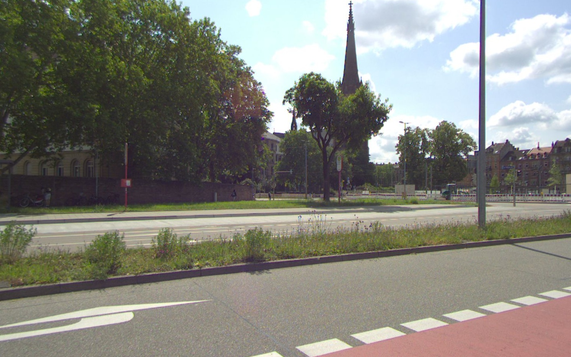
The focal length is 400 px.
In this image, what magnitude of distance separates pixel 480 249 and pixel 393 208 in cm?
1787

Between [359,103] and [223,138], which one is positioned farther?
[223,138]

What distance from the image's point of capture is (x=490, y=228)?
11.7 meters

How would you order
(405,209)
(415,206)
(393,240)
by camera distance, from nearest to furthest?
(393,240), (405,209), (415,206)

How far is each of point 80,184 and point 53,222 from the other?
17187 millimetres

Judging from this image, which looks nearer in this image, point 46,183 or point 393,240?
point 393,240

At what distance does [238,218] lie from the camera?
18.9m

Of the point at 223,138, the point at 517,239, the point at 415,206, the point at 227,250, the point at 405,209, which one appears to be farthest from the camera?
the point at 223,138

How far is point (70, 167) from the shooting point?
161 feet

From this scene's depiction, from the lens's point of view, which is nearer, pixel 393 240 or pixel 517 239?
pixel 393 240

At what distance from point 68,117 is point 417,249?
27235mm

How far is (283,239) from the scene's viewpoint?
337 inches

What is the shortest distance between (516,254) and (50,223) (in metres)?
16.0

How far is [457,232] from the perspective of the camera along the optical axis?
11.0 metres

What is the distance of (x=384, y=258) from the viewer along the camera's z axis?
792 centimetres

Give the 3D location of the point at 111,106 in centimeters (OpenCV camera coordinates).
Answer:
(-1311, -522, 2923)

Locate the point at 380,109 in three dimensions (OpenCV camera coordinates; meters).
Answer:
(7.81, -5.53, 33.75)

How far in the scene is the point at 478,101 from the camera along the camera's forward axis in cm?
1252

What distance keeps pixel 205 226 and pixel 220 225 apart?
2.05 ft

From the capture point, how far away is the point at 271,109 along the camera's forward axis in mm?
46930

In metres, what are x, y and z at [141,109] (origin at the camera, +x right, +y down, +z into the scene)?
(-11.31, -5.22, 30.59)

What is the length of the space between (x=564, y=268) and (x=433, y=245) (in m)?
2.54

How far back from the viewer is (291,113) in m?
35.1
